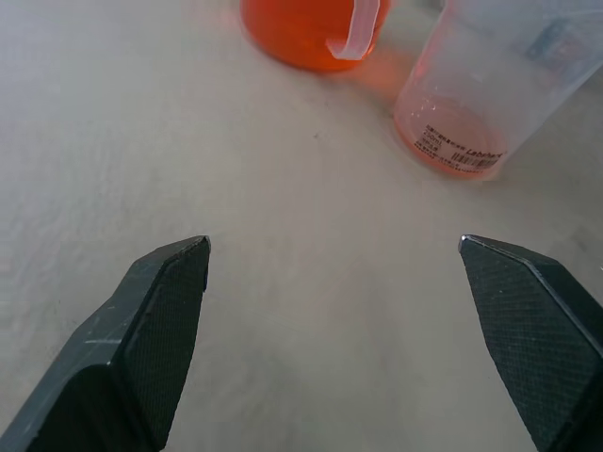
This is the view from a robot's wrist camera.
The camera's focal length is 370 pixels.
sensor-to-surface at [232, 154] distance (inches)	7
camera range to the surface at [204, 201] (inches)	7
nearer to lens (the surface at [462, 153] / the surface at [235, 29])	surface at [462, 153]
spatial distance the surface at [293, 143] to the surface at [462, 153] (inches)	4
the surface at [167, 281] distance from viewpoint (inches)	3
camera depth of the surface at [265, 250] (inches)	6
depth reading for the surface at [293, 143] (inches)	8
